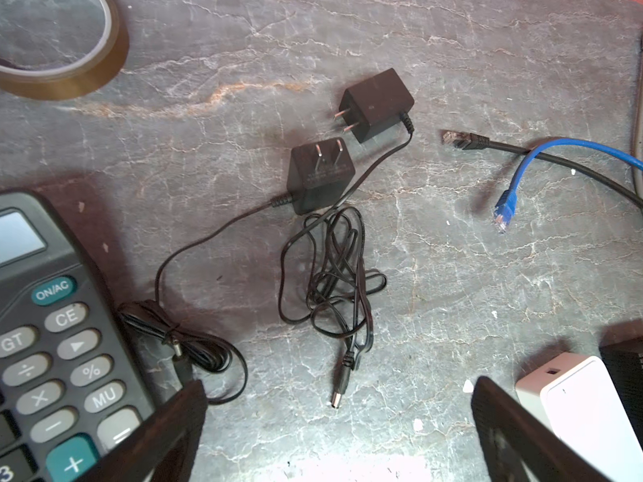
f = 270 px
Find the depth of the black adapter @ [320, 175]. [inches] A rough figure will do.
6
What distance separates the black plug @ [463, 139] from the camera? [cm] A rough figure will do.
24
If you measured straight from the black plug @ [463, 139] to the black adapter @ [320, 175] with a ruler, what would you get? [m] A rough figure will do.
0.16
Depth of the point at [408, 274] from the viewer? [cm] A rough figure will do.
21
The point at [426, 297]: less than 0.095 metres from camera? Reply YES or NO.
NO
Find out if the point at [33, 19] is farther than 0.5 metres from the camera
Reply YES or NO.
NO
